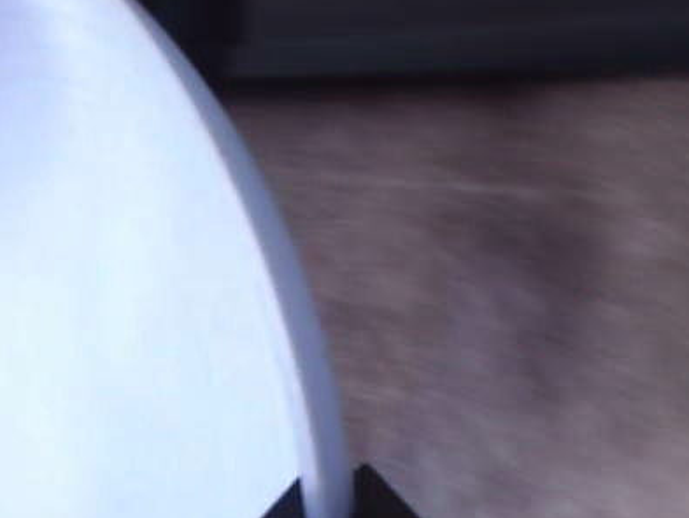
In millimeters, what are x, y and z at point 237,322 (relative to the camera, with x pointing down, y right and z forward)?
(10, -18, 130)

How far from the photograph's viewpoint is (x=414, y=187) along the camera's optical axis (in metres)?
0.21

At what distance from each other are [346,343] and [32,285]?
0.09 metres

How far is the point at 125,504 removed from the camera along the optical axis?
0.528 feet

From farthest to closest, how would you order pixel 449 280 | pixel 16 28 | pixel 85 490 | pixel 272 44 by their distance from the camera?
pixel 272 44 > pixel 449 280 > pixel 85 490 > pixel 16 28

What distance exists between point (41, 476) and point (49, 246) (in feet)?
0.18

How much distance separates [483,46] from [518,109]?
1.8cm

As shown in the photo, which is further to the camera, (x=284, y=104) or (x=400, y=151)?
(x=284, y=104)

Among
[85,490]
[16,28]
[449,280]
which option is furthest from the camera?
[449,280]

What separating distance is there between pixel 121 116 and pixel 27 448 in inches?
3.61

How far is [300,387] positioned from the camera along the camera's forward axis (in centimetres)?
9.1

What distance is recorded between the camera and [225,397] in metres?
0.14

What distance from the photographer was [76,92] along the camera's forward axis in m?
0.15

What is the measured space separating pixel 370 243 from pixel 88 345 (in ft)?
0.28

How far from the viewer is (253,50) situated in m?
0.25

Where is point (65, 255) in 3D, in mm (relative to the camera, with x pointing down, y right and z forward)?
(-1, -58, 165)

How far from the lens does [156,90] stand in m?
0.10

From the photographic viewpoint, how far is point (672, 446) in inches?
6.53

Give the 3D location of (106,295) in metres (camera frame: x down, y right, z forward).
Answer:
(0.007, -0.048, 0.158)

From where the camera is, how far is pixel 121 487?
16.2 cm

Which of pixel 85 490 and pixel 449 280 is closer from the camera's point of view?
pixel 85 490

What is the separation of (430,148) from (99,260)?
0.09 meters

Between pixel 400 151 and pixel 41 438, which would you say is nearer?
pixel 41 438
